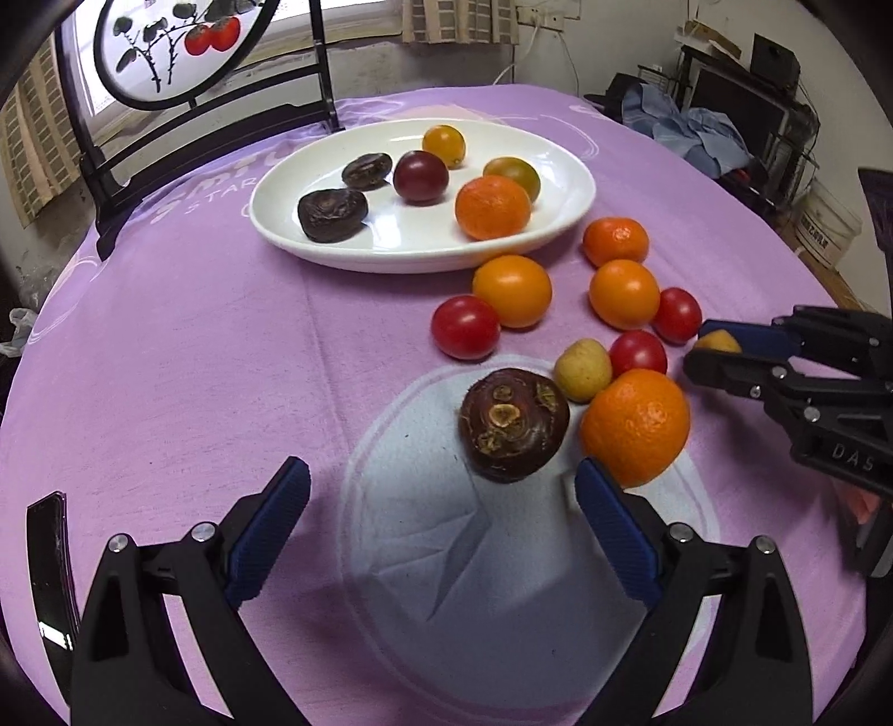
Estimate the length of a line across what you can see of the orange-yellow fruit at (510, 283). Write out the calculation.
True size ≈ 3.8 cm
Edges: (489, 260), (542, 318)
Size in pixels = √((542 − 489)² + (318 − 260)²) = 79 px
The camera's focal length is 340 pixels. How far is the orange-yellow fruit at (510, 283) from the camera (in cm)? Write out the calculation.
Distance = focal length × true size ÷ size in pixels = 340 × 3.8 ÷ 79 = 16.4 cm
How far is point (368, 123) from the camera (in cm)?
36.3
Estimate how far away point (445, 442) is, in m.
0.136
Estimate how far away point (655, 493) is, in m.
0.118
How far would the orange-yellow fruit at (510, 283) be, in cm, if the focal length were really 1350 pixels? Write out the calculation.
Distance = focal length × true size ÷ size in pixels = 1350 × 3.8 ÷ 79 = 64.9 cm
